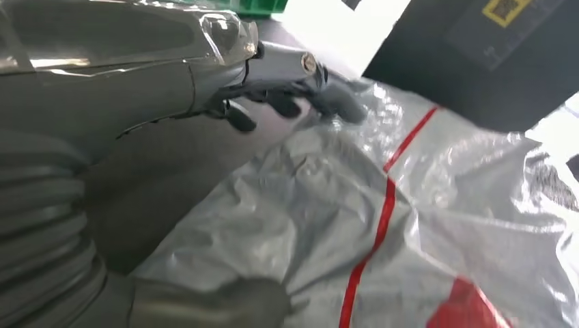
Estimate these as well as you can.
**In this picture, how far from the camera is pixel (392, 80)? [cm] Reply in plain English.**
28.4 centimeters from the camera.

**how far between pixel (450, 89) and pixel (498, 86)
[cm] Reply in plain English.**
~3.4 centimeters

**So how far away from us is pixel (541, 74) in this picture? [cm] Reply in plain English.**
Approximately 20.7 centimeters.

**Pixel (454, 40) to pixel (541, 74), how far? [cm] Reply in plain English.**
~6.6 centimeters

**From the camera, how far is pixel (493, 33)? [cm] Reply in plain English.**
About 21.9 centimeters from the camera.

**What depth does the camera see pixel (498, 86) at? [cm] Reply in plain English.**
Close to 22.7 centimeters.

